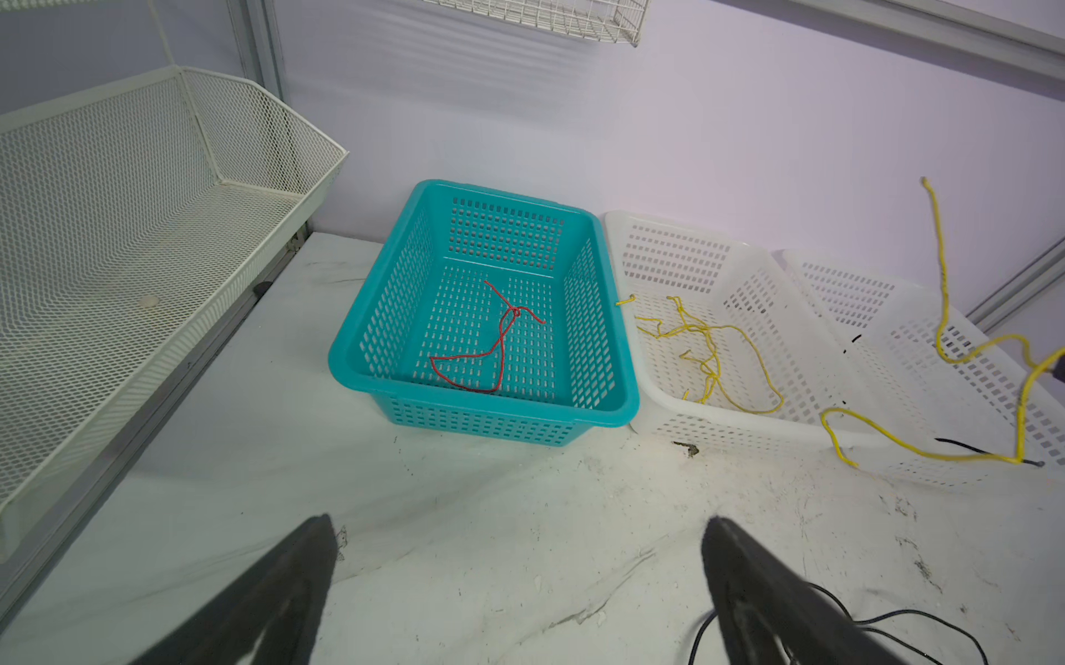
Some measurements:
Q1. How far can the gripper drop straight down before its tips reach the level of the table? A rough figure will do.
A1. About 25 cm.

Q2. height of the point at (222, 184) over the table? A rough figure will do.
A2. About 13 cm.

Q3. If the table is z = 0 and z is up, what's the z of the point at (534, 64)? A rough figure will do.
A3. About 25 cm.

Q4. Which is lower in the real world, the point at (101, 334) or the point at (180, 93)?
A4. The point at (101, 334).

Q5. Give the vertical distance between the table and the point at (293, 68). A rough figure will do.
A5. About 19 cm.

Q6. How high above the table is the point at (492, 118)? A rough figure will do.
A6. About 19 cm.

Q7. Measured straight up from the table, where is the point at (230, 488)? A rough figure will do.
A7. About 0 cm.

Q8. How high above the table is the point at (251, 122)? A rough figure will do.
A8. About 20 cm.

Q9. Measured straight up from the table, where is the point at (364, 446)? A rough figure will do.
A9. About 0 cm.

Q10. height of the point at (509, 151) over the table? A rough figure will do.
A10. About 15 cm.

